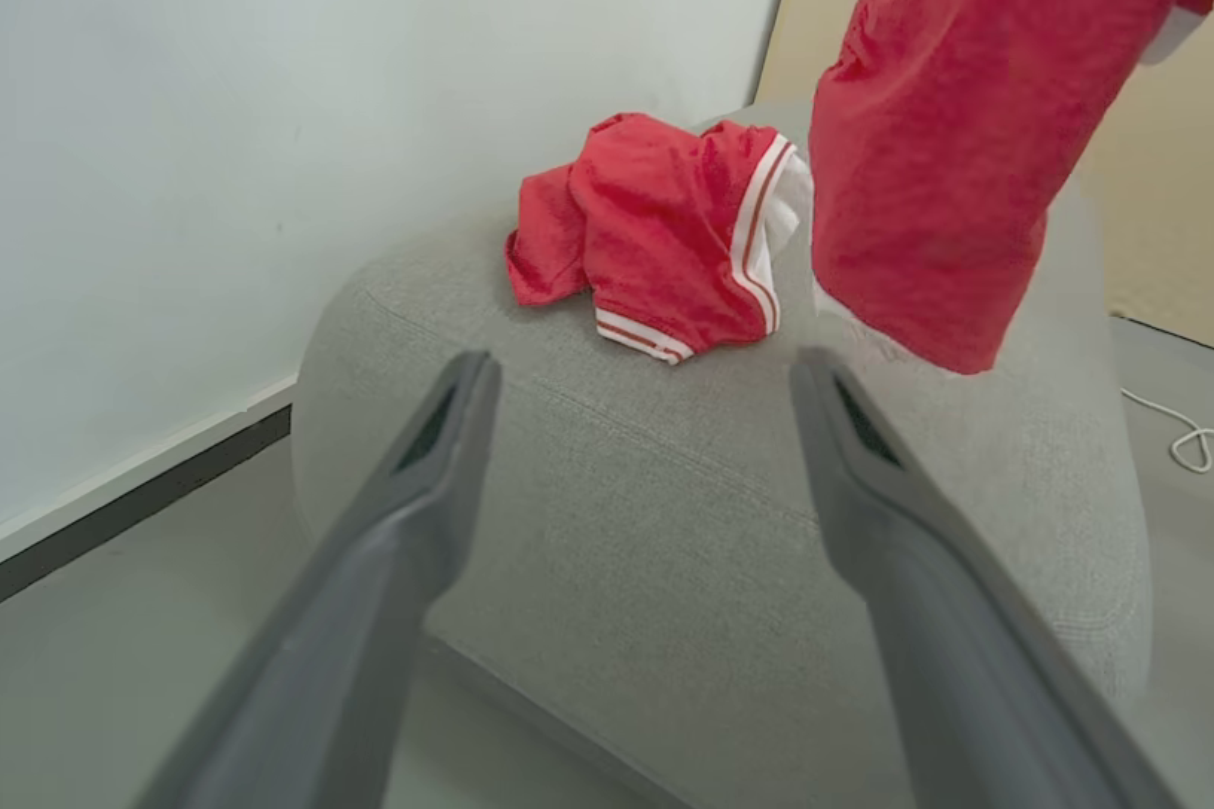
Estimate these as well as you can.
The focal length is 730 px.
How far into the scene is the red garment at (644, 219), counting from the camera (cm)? I'd say 45.8 cm.
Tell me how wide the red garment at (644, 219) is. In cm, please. I'd put it at 16.9 cm.
